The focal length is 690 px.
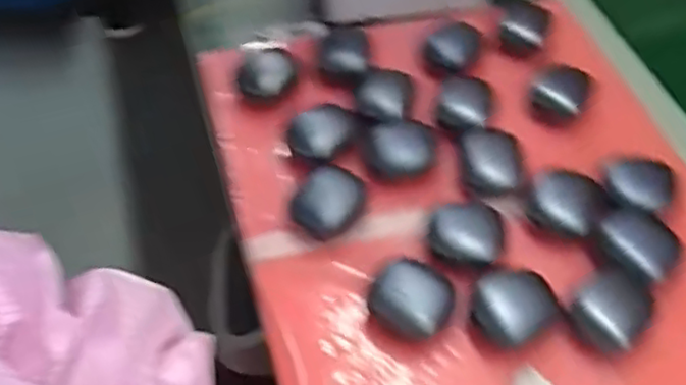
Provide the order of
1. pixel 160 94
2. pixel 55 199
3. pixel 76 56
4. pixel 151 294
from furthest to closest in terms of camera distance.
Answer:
pixel 55 199 > pixel 160 94 > pixel 76 56 > pixel 151 294

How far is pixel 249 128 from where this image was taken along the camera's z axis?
57.1cm

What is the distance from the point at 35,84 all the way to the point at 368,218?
68.62 inches

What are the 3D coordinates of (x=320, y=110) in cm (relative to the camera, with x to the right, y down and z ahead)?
(-1.7, -6.4, 53.6)

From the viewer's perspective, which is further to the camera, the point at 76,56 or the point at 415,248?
the point at 76,56

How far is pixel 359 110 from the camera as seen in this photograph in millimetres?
547

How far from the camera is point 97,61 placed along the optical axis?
194.6cm

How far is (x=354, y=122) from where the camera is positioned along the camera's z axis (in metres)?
0.536

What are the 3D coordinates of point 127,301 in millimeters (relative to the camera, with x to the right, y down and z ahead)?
(-117, 60, 378)

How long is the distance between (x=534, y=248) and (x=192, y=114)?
74.36 inches

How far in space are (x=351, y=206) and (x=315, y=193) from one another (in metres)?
0.027

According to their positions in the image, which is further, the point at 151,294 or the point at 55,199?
the point at 55,199

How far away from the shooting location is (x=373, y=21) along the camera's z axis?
0.653 metres

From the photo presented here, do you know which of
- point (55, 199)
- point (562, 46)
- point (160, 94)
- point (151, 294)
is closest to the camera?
point (151, 294)

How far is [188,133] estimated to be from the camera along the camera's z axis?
2.306 metres

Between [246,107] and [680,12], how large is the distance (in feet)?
4.946

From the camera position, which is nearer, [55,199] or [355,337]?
[355,337]

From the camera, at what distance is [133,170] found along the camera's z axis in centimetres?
237.8

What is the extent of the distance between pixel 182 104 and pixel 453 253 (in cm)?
184.4

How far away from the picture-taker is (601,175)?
1.705ft

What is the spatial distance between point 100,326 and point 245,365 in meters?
0.552

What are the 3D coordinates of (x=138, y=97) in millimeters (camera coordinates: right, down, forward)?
(-624, -291, 2124)

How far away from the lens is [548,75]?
587 millimetres
